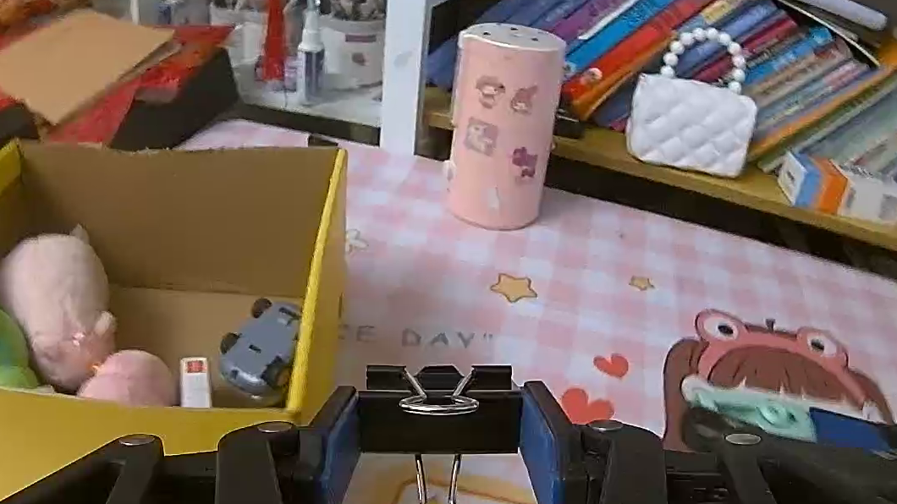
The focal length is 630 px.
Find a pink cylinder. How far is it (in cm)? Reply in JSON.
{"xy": [505, 128], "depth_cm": 51.0}
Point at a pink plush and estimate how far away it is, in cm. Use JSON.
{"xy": [51, 293], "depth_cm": 31.6}
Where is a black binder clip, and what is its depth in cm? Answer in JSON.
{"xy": [440, 412], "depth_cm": 12.8}
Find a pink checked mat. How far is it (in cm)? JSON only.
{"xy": [613, 272], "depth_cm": 52.4}
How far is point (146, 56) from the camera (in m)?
0.649
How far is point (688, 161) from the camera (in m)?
0.608
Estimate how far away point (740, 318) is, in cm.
48.6
